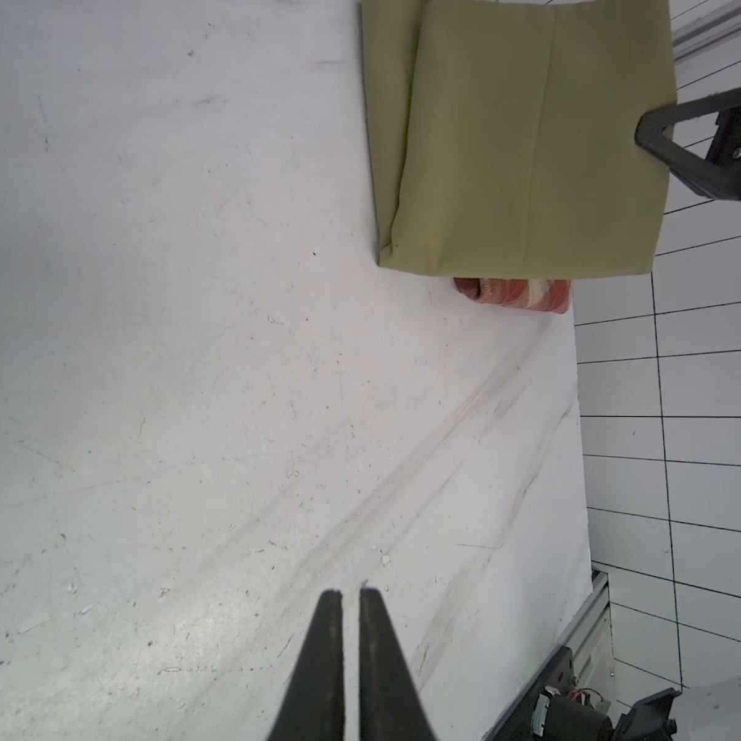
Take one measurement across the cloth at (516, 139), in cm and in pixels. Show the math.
Physical size ≈ 18.8 cm
Edges: (369, 139), (633, 139)
Size in the image = 633 − 369 = 264 px
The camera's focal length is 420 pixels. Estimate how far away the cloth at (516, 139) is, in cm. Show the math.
Distance = focal length × physical size / size in the image = 420 × 18.8 / 264 = 29.9 cm
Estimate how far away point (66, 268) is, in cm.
17.2
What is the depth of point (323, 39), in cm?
28.9
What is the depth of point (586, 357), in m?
0.68
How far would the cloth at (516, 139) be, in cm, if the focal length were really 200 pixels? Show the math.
Distance = focal length × physical size / size in the image = 200 × 18.8 / 264 = 14.2 cm
